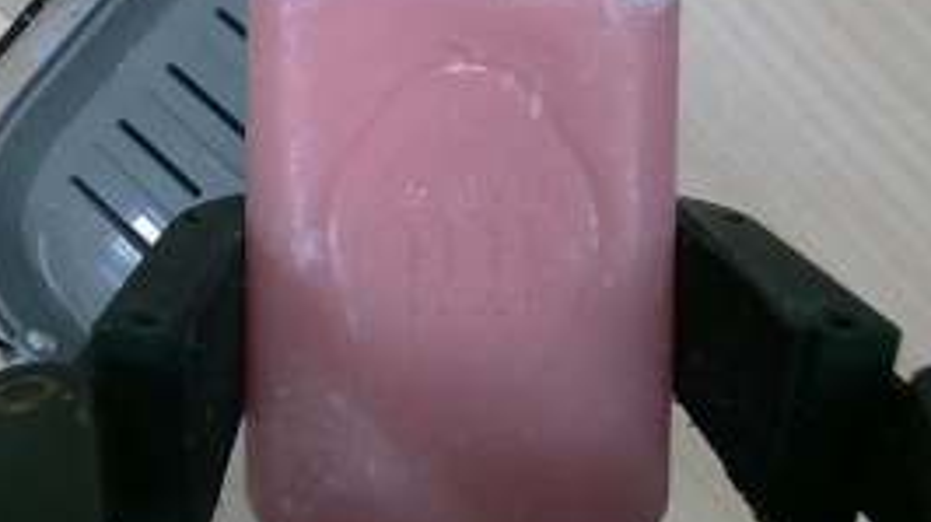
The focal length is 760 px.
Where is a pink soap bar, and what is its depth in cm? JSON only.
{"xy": [463, 197], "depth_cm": 8.6}
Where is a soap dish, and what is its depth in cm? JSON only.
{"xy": [85, 134], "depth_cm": 17.0}
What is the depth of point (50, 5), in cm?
15.8
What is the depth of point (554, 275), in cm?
8.7
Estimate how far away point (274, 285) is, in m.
0.09
